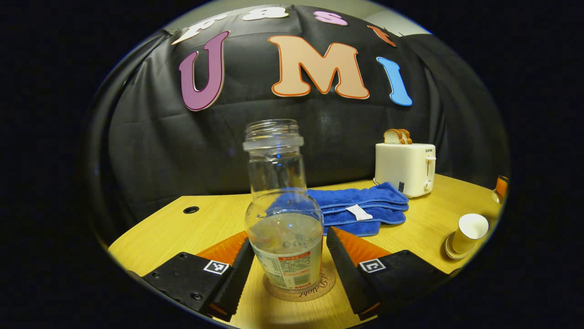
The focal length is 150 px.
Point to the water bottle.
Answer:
(284, 214)

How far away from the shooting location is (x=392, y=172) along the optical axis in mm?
371

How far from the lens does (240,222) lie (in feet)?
0.99

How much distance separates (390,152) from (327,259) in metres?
0.39

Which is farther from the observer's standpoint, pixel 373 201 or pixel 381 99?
pixel 381 99

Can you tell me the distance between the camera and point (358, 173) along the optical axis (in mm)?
503

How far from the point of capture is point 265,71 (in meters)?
0.37

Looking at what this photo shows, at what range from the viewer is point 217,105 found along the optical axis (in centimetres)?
39.1

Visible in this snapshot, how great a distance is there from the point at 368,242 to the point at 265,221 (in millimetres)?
91

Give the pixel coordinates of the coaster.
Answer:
(300, 296)

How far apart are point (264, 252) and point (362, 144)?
496 millimetres

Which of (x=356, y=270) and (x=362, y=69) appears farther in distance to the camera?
(x=362, y=69)

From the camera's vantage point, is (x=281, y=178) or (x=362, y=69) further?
(x=362, y=69)

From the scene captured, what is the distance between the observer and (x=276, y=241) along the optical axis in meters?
0.09

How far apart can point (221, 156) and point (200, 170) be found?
0.348 feet

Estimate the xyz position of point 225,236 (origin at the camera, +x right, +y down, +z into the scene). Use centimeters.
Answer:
(-13.3, 15.6, 24.3)

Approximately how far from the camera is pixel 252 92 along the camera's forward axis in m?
0.39

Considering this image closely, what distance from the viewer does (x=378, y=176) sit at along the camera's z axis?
46.8 cm

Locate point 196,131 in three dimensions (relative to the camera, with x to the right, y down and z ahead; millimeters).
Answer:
(-323, -140, 409)
